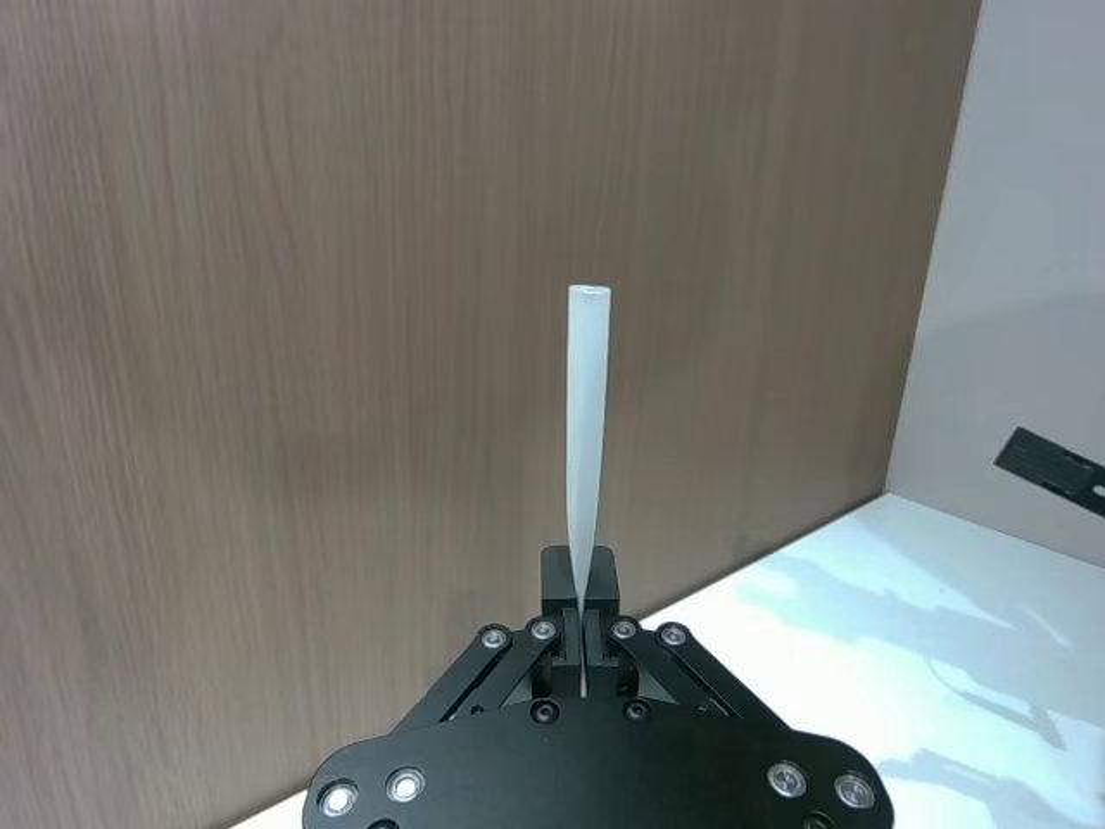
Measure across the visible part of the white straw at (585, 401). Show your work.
Real size ≈ 7.3 cm
Edge pixels: (579, 600), (590, 285)
Size in the image = √((590 − 579)² + (600 − 285)²) = 315 px
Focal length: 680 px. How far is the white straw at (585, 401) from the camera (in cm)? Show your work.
Distance from the camera = focal length × real size ÷ size in the image = 680 × 7.3 ÷ 315 = 15.8 cm
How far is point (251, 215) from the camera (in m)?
0.283
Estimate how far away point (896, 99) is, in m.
0.569
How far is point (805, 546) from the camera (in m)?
0.671
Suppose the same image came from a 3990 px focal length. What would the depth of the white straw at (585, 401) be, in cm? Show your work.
Distance from the camera = focal length × real size ÷ size in the image = 3990 × 7.3 ÷ 315 = 92.5 cm
